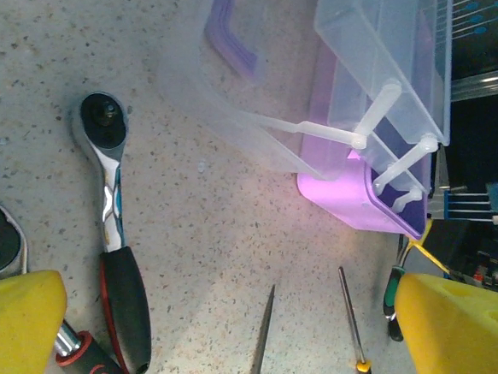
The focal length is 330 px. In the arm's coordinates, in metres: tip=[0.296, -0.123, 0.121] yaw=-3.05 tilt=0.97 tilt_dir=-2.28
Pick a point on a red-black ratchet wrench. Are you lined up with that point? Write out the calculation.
Red-black ratchet wrench: pixel (109, 187)
Going straight down, the gripper lands at: (74, 254)
Gap right in the image ≈ 0.011 m
Gap up in the image ≈ 0.034 m
Image right, in the arm's axes = (cos(yaw), sin(yaw)) = (cos(-3.05), sin(-3.05)) = (-0.996, -0.091)
Image up, in the arm's axes = (-sin(yaw), cos(yaw)) = (0.091, -0.996)
Move = gap right * image right + gap up * image up = 0.011 * (-0.996, -0.091) + 0.034 * (0.091, -0.996) = (-0.008, -0.035) m
New position = tip + move = (0.296, -0.123) + (-0.008, -0.035) = (0.288, -0.158) m
Distance to move = sqrt((-0.008)^2 + (-0.035)^2) = 0.036 m
Lined up (within 0.02 m)? 0.036 >= 0.02, so no
